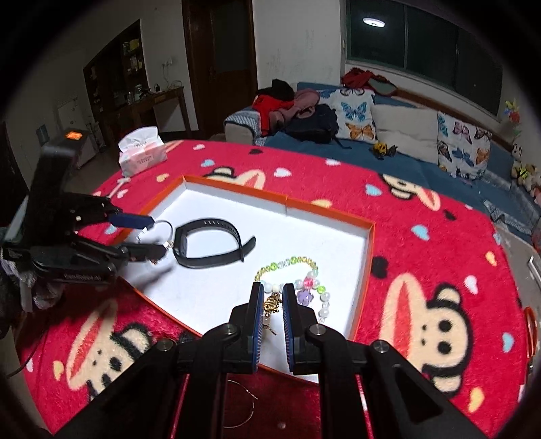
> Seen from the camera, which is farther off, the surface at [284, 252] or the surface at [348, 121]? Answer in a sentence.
Between the surface at [284, 252] and the surface at [348, 121], the more distant from the lens is the surface at [348, 121].
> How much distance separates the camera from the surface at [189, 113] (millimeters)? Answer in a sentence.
The surface at [189, 113] lies at roughly 2186 millimeters from the camera.
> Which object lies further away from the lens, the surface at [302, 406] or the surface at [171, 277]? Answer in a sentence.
Between the surface at [302, 406] and the surface at [171, 277], the more distant from the lens is the surface at [171, 277].
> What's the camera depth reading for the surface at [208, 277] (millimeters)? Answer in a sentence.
Along the camera's viewing axis, the surface at [208, 277] is 222 millimeters out.
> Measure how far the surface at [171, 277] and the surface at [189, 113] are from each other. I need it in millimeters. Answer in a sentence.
The Euclidean distance from the surface at [171, 277] to the surface at [189, 113] measures 2689 millimeters.
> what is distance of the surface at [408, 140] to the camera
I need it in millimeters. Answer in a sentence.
The range from the camera to the surface at [408, 140] is 1212 millimeters.
